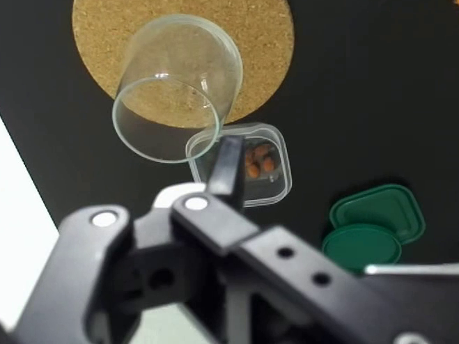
Measured end to end, the cup is approximately 4.9 in.
Measured across, the cup comes to 3.3 in.
